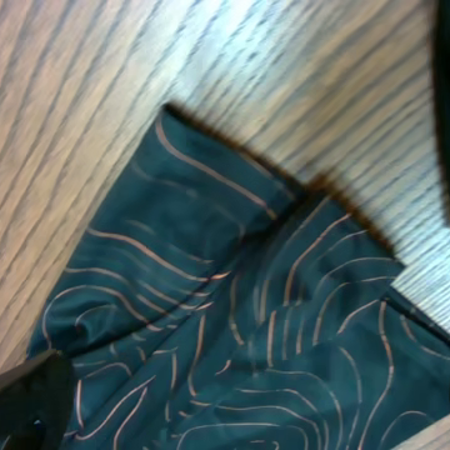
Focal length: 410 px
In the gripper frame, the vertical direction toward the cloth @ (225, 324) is down.
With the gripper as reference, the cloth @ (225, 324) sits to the left.
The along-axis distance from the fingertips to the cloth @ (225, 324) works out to 0.086 m.
